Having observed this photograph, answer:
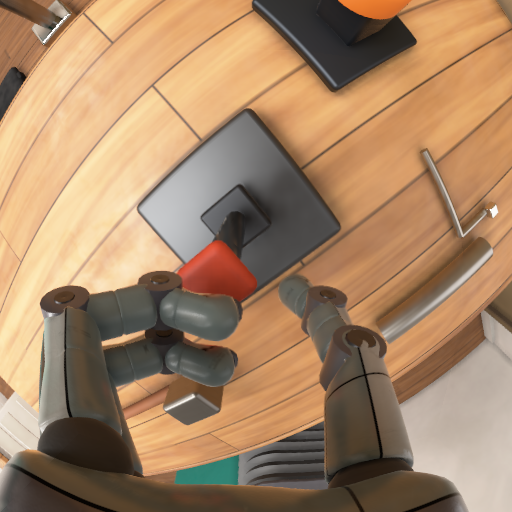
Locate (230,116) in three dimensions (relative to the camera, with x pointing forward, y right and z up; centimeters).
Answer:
(24.6, -2.6, 14.5)

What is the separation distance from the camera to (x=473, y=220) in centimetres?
27.2

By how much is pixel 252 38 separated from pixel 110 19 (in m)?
0.18

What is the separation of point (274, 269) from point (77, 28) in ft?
1.33

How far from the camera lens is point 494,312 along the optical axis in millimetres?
832

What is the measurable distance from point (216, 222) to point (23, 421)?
103.78 inches

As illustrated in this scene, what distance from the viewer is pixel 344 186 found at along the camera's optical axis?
0.27 metres

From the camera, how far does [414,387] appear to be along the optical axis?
1453 millimetres

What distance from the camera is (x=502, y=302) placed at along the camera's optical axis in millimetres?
762

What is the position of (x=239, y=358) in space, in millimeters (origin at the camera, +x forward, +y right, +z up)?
(350, -23, -144)

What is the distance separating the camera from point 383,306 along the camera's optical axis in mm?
323

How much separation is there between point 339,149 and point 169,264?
0.23 meters

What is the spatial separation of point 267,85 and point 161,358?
26.4 centimetres

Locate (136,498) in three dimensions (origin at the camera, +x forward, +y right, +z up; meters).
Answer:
(0.021, -0.016, -0.032)

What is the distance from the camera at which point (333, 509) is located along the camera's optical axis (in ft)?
0.07

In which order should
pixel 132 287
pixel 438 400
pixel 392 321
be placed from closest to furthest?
pixel 132 287 → pixel 392 321 → pixel 438 400

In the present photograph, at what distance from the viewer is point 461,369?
1340 millimetres

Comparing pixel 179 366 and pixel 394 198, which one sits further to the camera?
pixel 394 198

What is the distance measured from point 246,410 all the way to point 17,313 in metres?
0.45

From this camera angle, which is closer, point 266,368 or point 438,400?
point 266,368

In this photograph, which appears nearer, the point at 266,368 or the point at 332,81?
the point at 332,81

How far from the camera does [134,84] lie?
228 mm

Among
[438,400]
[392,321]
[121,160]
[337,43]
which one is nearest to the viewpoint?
[337,43]
